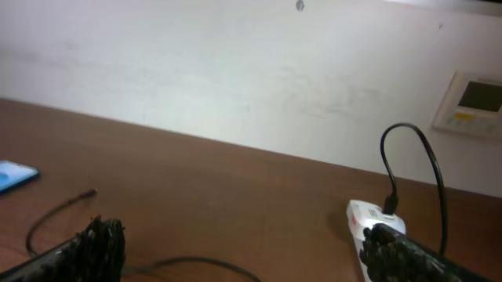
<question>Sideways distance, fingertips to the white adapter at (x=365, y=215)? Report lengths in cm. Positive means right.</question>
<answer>16.2</answer>
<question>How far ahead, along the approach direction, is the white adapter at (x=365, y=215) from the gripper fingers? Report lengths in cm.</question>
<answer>20.9</answer>
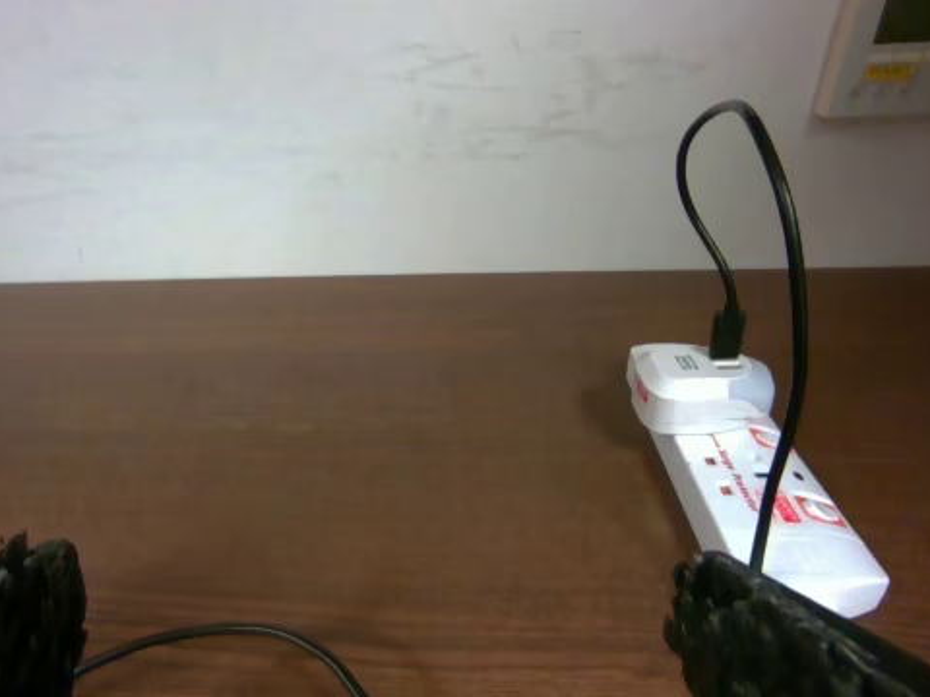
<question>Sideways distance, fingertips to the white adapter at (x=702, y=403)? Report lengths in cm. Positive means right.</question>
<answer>16.7</answer>
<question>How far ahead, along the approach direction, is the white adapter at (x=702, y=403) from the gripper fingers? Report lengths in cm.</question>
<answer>22.4</answer>
